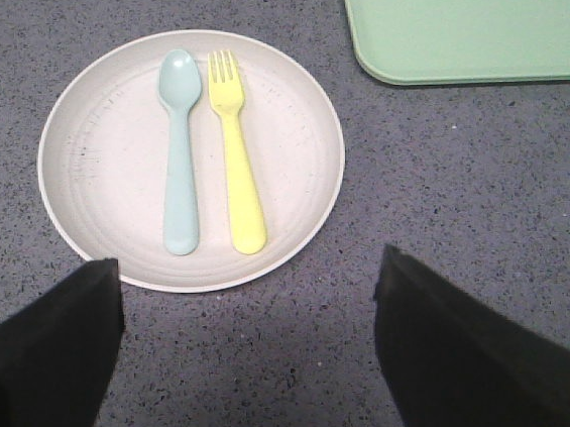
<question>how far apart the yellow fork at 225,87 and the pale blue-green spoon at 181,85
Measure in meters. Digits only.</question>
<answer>0.033</answer>
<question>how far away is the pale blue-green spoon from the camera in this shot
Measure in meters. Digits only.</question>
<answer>0.368</answer>
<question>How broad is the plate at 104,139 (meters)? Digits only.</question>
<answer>0.194</answer>
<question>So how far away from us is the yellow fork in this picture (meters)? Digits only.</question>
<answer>0.372</answer>
